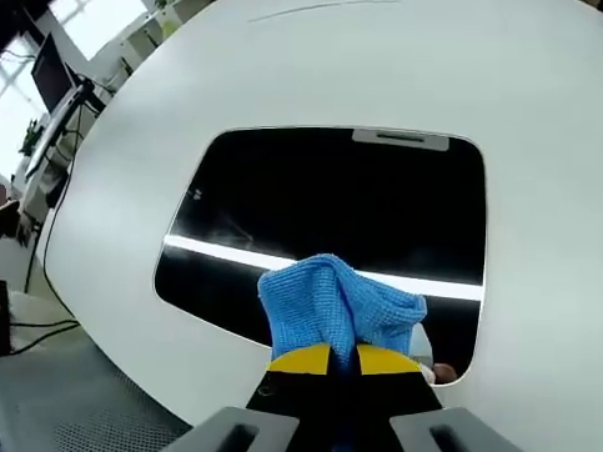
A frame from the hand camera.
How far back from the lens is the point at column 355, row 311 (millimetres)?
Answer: 105
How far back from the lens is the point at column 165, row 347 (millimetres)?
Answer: 167
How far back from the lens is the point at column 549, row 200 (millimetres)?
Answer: 117
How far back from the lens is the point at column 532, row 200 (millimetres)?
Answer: 122
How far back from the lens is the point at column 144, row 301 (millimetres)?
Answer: 190
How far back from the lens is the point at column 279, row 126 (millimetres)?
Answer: 213
